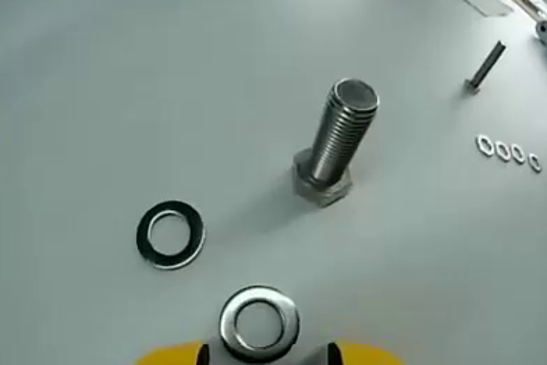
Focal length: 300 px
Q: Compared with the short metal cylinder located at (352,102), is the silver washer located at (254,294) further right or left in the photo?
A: left
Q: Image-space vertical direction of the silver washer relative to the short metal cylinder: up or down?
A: down
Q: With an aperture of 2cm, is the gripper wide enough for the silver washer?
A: No.
